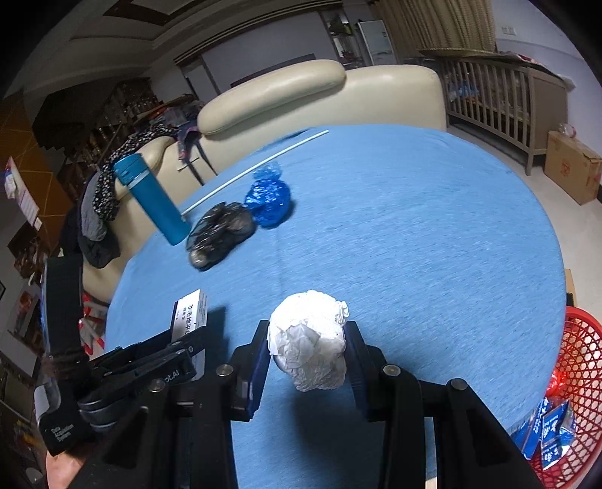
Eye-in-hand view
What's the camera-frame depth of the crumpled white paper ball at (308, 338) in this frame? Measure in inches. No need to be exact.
4 inches.
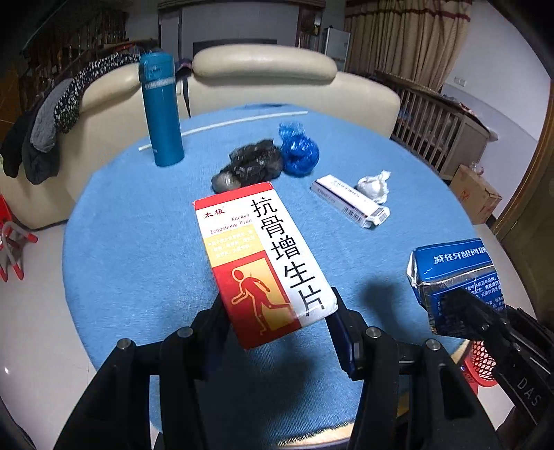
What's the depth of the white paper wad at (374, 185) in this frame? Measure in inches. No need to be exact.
12 inches.
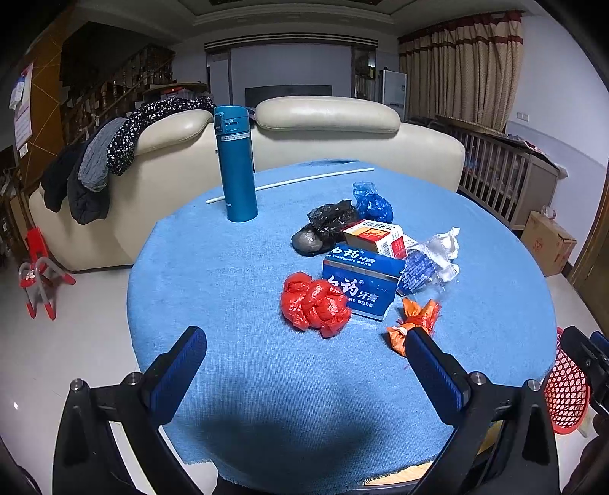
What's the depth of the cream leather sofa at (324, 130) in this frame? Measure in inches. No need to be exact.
28 inches.
